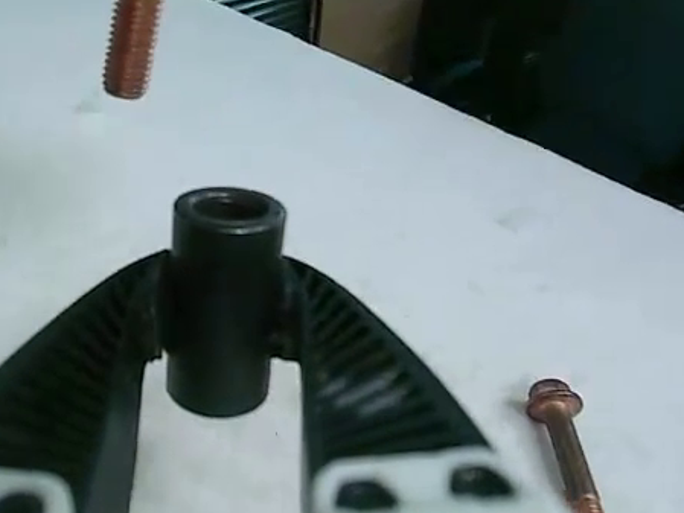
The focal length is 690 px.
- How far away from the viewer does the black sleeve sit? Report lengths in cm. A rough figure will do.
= 12
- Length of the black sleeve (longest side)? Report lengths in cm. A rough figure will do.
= 4
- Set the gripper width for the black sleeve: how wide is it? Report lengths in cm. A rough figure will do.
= 2
